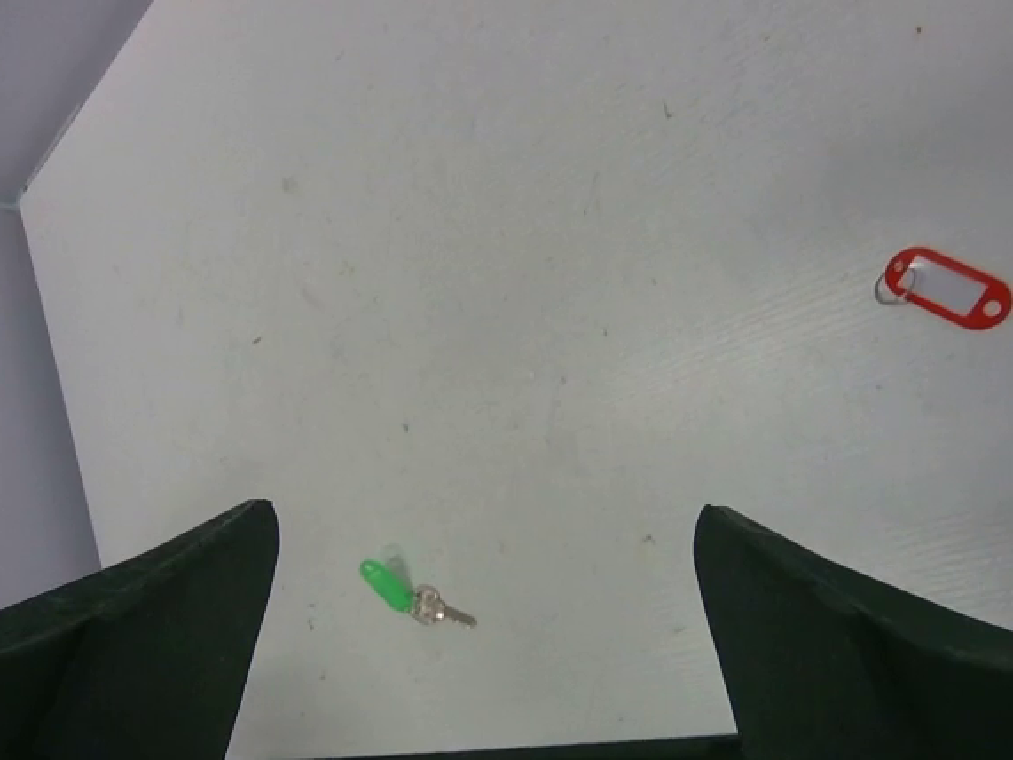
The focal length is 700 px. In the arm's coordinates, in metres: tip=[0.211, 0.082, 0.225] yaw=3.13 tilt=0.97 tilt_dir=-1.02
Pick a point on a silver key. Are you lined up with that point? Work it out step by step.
Silver key: pixel (428, 611)
Where the gripper would land if lowered straight down: (786, 428)
Error right in the picture ≈ -0.228 m
Error up in the picture ≈ -0.142 m
Picture right, in the arm's axes = (cos(yaw), sin(yaw)) = (cos(3.13), sin(3.13)) = (-1.000, 0.012)
Picture up, in the arm's axes = (-sin(yaw), cos(yaw)) = (-0.012, -1.000)
Move = error right * picture right + error up * picture up = -0.228 * (-1.000, 0.012) + (-0.142) * (-0.012, -1.000) = (0.230, 0.139) m
Goal = tip + move = (0.211, 0.082) + (0.230, 0.139) = (0.441, 0.221) m
Length of the move = sqrt(0.230^2 + 0.139^2) = 0.269 m
Lined up (within 0.02 m)? 0.269 >= 0.02, so no
